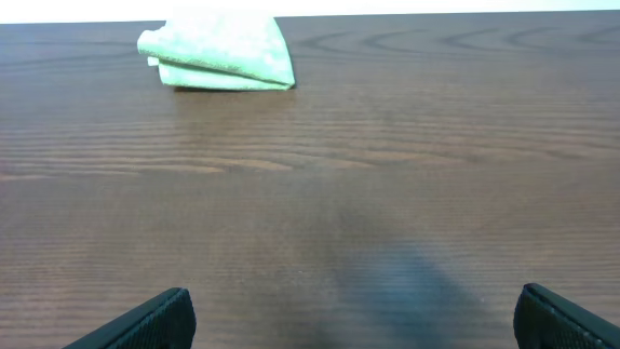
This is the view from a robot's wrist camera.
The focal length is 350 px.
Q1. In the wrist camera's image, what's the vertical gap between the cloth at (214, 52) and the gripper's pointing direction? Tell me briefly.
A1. 0.030 metres up in the tool frame.

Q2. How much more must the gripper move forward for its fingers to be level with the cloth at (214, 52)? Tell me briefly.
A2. 0.320 metres along the approach axis.

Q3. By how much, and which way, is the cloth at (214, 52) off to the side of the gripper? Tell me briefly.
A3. Best guess: 0.142 metres left.

